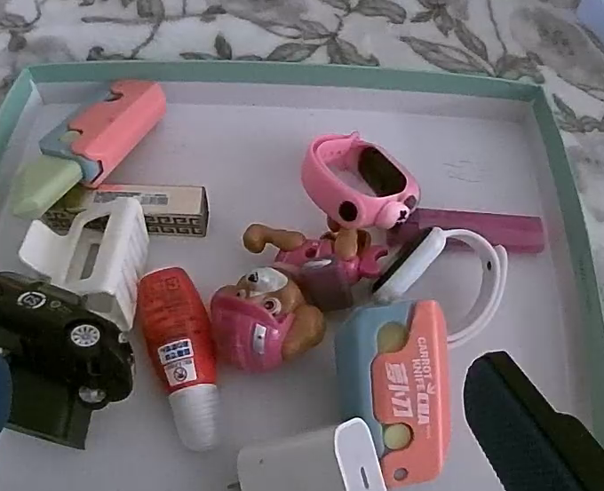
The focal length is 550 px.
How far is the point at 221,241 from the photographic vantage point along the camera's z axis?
254 mm

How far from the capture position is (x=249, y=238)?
23.3 centimetres

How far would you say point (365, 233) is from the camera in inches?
9.45

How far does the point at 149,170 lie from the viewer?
269mm

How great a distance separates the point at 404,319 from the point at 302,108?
14.5cm

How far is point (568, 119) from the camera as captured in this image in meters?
0.305

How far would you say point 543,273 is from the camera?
0.830 feet

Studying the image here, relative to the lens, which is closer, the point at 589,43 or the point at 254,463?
the point at 254,463

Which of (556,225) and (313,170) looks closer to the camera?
(313,170)

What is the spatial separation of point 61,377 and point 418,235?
151mm

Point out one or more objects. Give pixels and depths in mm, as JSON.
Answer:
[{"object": "teal-rimmed tray", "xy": [573, 207], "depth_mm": 244}, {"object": "white charger plug", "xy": [311, 480], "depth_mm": 168}]

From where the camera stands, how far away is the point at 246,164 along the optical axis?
27.3 cm

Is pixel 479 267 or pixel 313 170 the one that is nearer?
pixel 313 170

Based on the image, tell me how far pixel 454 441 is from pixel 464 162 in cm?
14.3

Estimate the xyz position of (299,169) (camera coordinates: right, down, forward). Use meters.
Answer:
(-0.001, -0.038, 0.275)

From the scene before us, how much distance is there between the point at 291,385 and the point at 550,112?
190 mm

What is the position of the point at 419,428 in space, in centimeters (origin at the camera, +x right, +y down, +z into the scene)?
(4.4, 6.7, 19.0)

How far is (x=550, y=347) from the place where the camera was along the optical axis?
23.5cm
